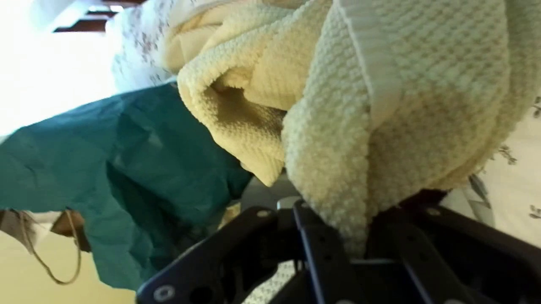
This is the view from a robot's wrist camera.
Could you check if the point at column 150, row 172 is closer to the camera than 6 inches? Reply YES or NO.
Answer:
NO
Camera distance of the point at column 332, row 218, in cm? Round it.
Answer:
11 centimeters
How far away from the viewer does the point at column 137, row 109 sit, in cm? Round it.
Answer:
37 centimeters
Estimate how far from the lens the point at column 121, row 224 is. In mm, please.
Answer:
341 millimeters
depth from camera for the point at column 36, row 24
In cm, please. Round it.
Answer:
64 centimeters
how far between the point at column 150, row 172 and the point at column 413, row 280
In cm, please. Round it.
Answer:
34 centimeters
